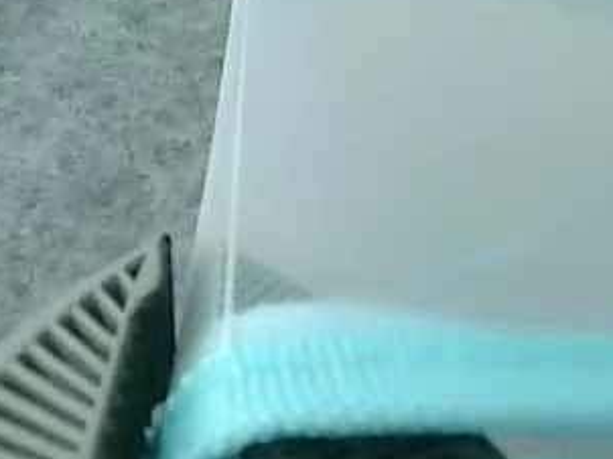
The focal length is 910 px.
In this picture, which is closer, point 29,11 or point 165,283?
point 165,283

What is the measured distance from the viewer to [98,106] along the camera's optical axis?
0.710ft

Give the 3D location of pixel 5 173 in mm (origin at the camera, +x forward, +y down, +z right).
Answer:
(210, -13, -70)

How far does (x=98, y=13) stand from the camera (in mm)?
226

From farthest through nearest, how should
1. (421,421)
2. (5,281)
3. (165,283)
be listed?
1. (5,281)
2. (165,283)
3. (421,421)

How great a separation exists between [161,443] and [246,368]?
1.6 cm

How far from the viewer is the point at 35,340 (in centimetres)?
10.9

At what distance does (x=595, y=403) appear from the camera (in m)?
0.10

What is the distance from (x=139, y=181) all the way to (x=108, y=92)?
2.5 cm

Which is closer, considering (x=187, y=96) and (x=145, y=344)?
(x=145, y=344)

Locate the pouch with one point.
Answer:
(504, 137)

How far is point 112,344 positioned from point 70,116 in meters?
0.12

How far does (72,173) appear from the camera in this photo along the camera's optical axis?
0.21m

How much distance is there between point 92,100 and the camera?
217 millimetres

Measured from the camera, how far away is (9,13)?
22.5 centimetres

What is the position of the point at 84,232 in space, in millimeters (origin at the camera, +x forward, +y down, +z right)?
(205, 1, -50)

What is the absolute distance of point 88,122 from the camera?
21.5cm

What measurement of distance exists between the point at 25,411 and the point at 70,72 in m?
0.14
